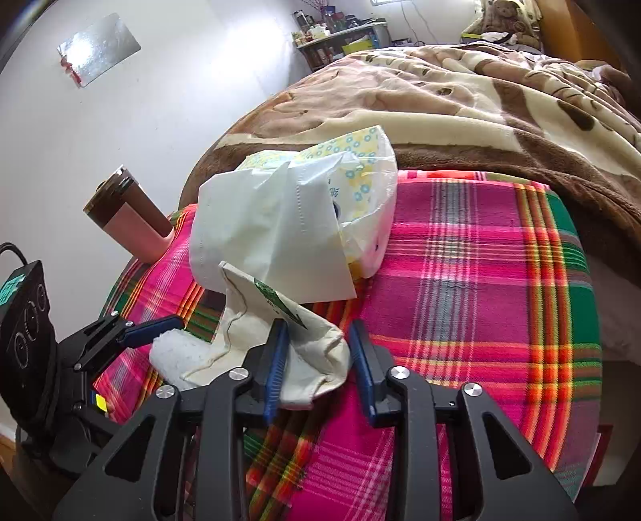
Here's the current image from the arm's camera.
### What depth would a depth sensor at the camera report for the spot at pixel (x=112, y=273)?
roughly 88.5 cm

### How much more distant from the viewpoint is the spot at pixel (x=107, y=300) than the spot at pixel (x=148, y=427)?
roughly 25.8 cm

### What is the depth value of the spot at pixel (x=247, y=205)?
roughly 14.6 cm

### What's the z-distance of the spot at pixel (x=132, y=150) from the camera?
roughly 86.0 cm

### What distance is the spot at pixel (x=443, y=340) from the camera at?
roughly 10.5 cm

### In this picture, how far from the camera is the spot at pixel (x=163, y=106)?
roughly 90.6 cm

